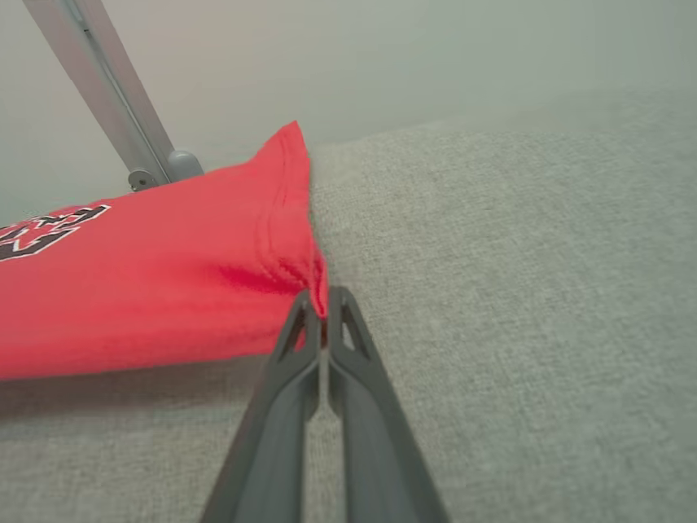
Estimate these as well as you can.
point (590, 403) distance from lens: 131 mm.
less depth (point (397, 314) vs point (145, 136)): Point (397, 314).
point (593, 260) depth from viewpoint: 171 mm.
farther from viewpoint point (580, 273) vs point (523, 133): Point (523, 133).
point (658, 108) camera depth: 258 mm.
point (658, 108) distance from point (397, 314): 227 mm.
